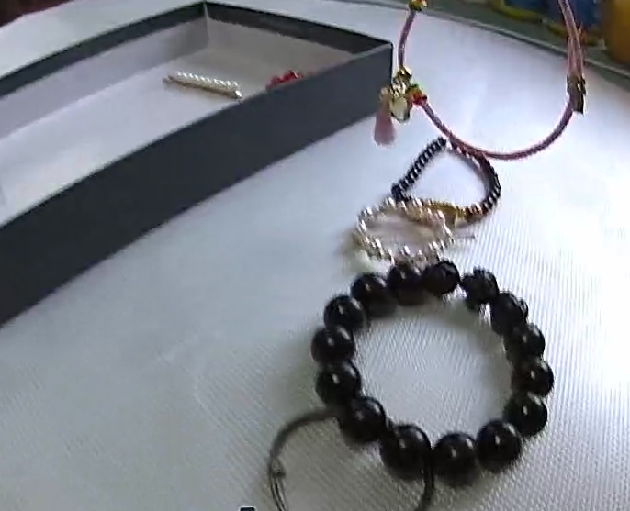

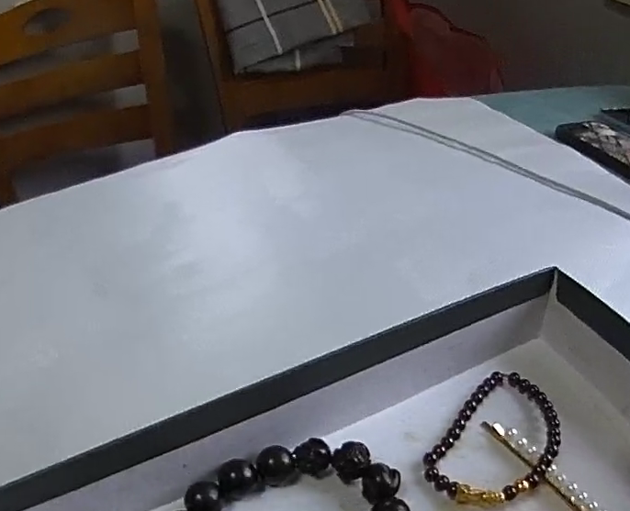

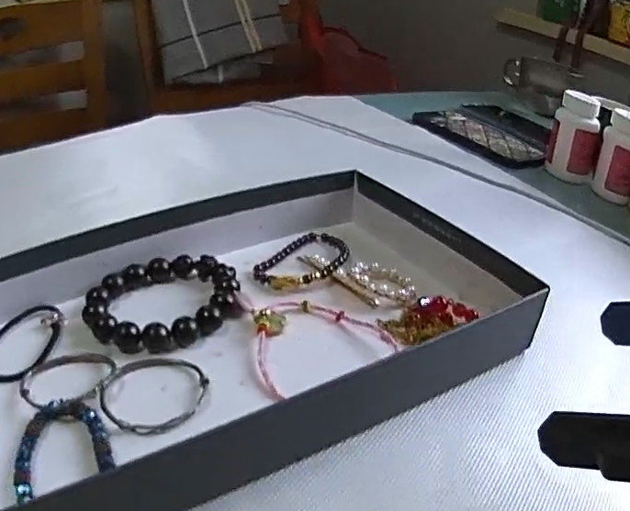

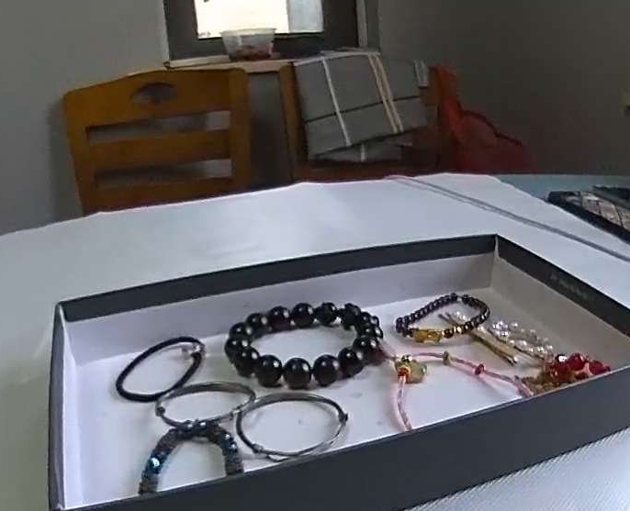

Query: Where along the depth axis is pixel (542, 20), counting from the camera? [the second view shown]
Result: Around 99.5 cm.
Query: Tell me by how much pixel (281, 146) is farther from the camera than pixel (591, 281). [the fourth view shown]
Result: Pixel (281, 146) is 87.9 cm farther back.
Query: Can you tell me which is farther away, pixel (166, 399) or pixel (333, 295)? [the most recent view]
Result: Pixel (333, 295) is more distant.
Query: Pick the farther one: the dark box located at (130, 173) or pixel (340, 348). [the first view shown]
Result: the dark box located at (130, 173)
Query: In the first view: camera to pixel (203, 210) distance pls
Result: That's 25.0 cm.
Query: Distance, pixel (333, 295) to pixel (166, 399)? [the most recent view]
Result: They're about 12.9 cm apart.
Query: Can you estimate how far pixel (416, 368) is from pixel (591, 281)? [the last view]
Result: approx 22.6 cm
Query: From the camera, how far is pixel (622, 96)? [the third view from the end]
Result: Estimated at 66.0 cm.
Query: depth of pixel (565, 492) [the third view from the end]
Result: Looks like 18.4 cm.
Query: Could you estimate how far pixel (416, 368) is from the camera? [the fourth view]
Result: 28.4 cm.
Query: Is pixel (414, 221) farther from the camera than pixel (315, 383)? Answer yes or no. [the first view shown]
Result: Yes
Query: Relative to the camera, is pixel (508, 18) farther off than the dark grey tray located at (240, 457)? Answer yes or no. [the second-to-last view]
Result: Yes
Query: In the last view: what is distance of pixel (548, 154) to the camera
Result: Estimated at 124.0 cm.
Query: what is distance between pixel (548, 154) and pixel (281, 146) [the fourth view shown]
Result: Just about 62.0 cm.
